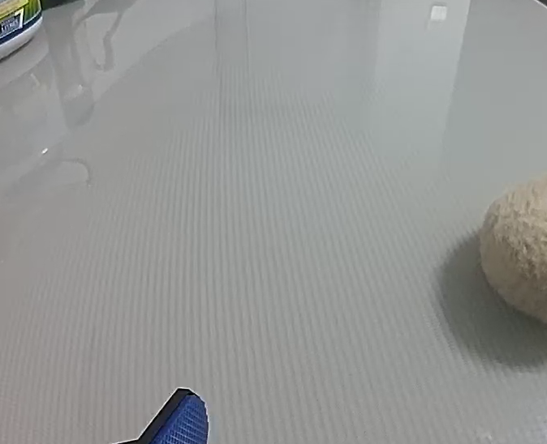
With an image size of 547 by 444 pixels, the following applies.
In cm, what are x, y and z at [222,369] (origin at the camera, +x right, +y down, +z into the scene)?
(-2.0, 5.4, 17.9)

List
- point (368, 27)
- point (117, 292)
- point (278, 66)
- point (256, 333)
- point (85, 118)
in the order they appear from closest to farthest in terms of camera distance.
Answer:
1. point (256, 333)
2. point (117, 292)
3. point (85, 118)
4. point (278, 66)
5. point (368, 27)

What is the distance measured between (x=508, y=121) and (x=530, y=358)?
7.20 inches

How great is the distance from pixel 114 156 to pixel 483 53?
0.303 m

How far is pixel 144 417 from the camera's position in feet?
0.547

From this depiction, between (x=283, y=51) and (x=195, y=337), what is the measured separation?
0.268m

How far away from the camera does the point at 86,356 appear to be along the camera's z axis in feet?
0.616

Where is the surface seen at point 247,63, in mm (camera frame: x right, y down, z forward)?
(-24, -121, 373)

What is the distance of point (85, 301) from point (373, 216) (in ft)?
0.457

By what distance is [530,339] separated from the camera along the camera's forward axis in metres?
0.173

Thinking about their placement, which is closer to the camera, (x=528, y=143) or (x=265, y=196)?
(x=265, y=196)

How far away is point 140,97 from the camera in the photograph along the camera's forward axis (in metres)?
0.345

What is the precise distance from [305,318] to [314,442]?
5.3 centimetres

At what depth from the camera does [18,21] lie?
0.440 m

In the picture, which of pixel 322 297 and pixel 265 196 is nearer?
pixel 322 297

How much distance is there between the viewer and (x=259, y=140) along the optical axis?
288mm

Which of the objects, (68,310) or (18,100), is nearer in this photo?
(68,310)

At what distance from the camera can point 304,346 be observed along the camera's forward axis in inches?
7.23

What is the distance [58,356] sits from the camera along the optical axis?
0.189 m

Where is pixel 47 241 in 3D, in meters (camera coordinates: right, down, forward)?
(-0.119, 0.008, 0.241)

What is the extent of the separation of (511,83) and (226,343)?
0.951 feet

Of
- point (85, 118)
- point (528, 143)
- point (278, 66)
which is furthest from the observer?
point (278, 66)

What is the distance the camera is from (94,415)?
6.63 inches
